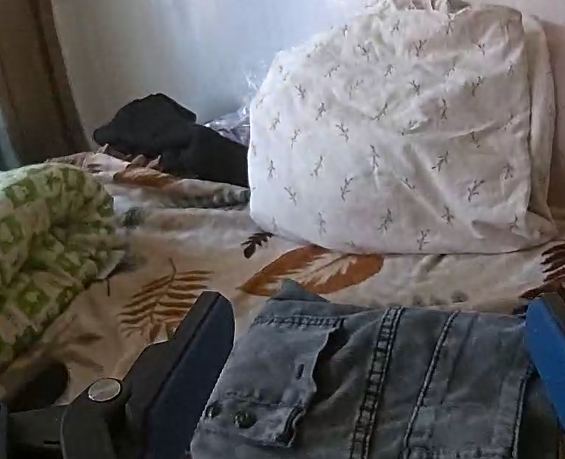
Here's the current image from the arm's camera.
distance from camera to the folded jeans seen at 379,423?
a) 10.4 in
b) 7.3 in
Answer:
a) 10.4 in
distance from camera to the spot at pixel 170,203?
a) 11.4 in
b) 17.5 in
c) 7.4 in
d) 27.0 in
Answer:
d) 27.0 in
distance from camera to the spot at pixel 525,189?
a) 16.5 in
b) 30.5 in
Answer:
a) 16.5 in
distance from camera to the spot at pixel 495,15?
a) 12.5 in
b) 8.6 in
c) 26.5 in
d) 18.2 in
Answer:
d) 18.2 in
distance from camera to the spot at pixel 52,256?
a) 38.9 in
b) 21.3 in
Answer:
b) 21.3 in
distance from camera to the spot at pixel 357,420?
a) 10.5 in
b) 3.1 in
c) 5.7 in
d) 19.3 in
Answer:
a) 10.5 in
